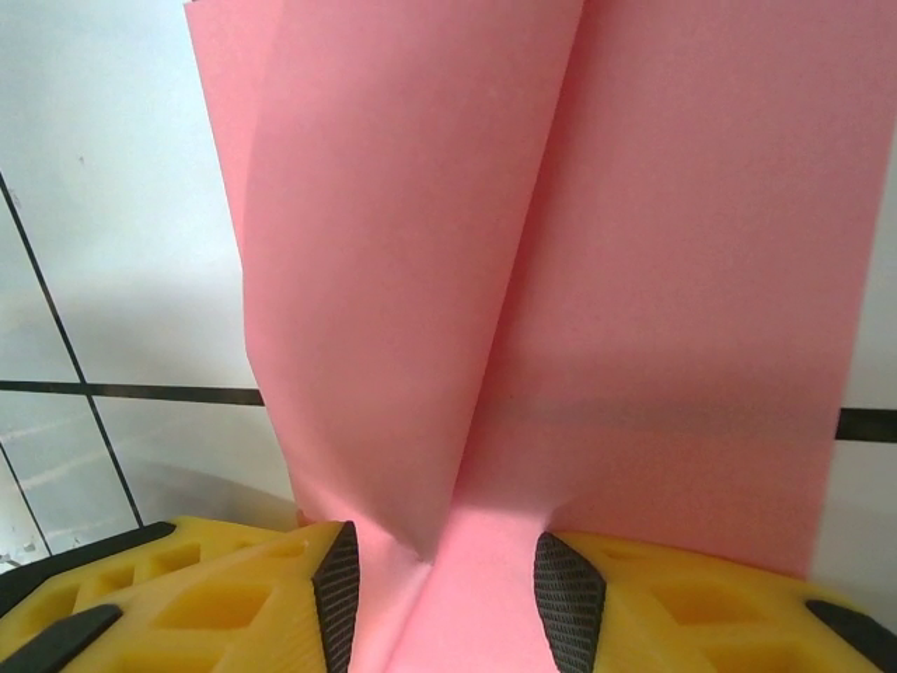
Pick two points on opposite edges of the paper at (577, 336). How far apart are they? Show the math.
True span: about 8.9 cm
Edges: (247, 336), (854, 336)
Span in pixels = 854 - 247 = 607 px
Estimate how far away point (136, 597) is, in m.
0.07
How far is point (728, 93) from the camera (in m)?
0.05
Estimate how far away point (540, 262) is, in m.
0.07
